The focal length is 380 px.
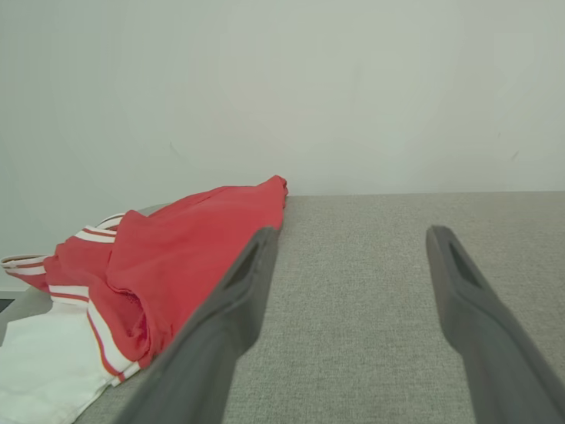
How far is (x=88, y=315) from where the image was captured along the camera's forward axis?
0.946ft

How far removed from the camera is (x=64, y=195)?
755mm

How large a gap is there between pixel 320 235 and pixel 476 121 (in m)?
0.385

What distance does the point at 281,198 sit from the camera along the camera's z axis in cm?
44.3

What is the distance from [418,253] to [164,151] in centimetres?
51.0

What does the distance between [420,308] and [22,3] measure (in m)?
0.742

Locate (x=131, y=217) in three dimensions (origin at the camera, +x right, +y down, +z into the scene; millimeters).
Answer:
(-142, 5, 386)

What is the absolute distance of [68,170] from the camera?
0.734 m

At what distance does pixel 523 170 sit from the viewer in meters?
0.585

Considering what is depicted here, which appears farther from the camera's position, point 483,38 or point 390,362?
point 483,38

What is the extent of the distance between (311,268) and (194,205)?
0.189m

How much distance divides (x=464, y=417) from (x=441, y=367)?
0.034 meters

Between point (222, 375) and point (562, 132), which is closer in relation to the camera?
point (222, 375)

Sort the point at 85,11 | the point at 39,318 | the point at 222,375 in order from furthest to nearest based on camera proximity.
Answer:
the point at 85,11, the point at 39,318, the point at 222,375

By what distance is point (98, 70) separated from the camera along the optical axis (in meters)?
0.656

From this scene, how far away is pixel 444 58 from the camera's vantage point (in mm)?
549

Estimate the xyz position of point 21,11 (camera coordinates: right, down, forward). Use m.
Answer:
(-0.402, -0.313, 0.641)

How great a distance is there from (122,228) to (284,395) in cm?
22.6

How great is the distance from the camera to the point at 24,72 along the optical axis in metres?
0.678

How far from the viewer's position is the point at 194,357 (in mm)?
68

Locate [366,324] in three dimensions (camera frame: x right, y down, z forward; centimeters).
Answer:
(6.1, 8.1, 25.8)

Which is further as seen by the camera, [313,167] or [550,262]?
[313,167]

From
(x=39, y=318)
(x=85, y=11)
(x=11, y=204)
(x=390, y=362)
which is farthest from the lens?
(x=11, y=204)
